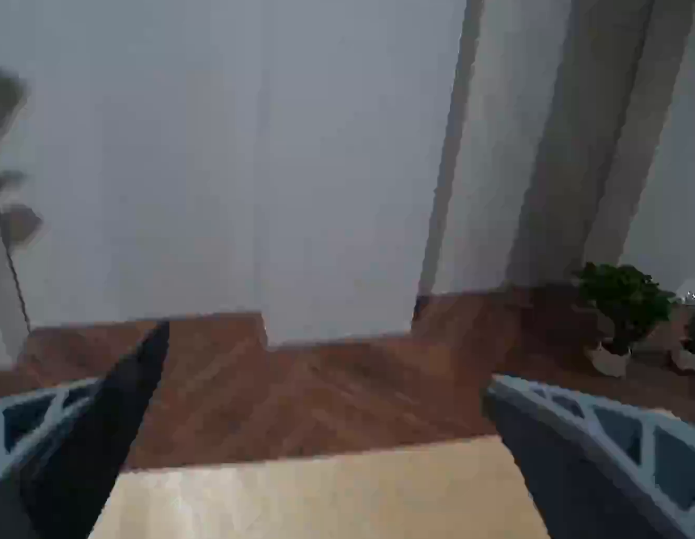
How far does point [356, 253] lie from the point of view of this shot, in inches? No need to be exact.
It's about 61 inches away.
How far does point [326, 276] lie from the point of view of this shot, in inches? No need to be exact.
It's about 61 inches away.
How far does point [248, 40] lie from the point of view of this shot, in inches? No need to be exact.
It's about 52 inches away.
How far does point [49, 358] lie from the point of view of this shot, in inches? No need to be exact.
It's about 59 inches away.
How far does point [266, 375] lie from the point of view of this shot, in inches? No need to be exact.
It's about 59 inches away.
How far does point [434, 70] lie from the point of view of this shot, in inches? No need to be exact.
It's about 51 inches away.
